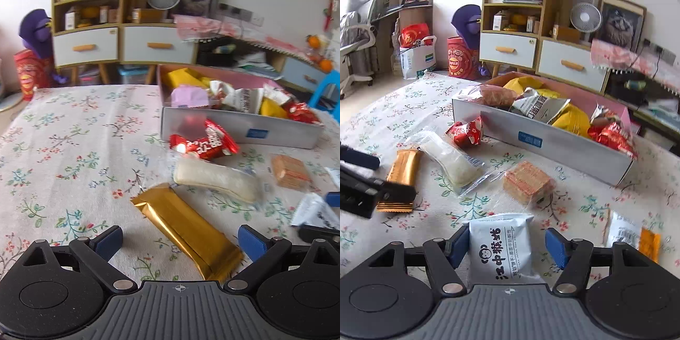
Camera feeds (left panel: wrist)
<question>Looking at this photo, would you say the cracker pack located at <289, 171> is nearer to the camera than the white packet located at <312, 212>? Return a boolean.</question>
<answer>false</answer>
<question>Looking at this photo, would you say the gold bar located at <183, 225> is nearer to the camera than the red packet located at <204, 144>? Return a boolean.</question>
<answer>true</answer>
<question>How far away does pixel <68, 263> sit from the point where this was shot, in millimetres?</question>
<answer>approx. 81 millimetres</answer>
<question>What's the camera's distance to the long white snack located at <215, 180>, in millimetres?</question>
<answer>approx. 173 millimetres</answer>
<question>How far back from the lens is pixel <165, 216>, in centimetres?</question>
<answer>approx. 15.6 centimetres</answer>
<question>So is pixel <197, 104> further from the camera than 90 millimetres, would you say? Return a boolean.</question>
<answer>true</answer>
